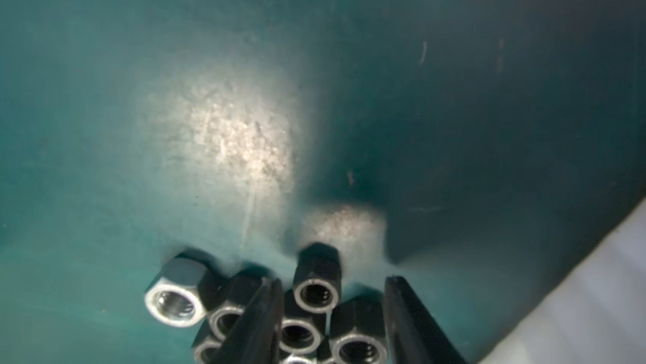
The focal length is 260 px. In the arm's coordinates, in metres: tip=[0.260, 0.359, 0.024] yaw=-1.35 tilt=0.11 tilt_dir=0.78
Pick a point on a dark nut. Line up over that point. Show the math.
Dark nut: at (357, 340)
Spot straight below the gripper: (328, 300)
Offset right in the image ≈ 0.012 m
Offset up in the image ≈ -0.016 m
Image right, in the arm's axes = (cos(yaw), sin(yaw)) = (cos(-1.35), sin(-1.35)) = (0.219, -0.976)
Image up, in the arm's axes = (-sin(yaw), cos(yaw)) = (0.976, 0.219)
Move = offset right · image right + offset up · image up = 0.012 · (0.219, -0.976) + (-0.016) · (0.976, 0.219) = (-0.013, -0.015) m
Target = tip + move = (0.260, 0.359) + (-0.013, -0.015) = (0.247, 0.344) m
Length of the move = √((-0.013)² + (-0.015)²) = 0.01985 m
Lined up before moving (within 0.02 m)? 0.01985 < 0.02, so yes
